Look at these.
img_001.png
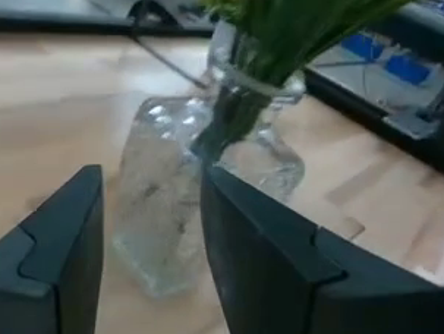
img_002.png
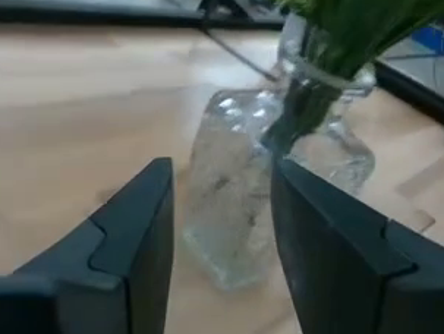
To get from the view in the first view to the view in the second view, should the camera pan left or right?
left

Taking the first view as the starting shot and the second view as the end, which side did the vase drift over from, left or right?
left

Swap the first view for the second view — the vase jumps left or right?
right

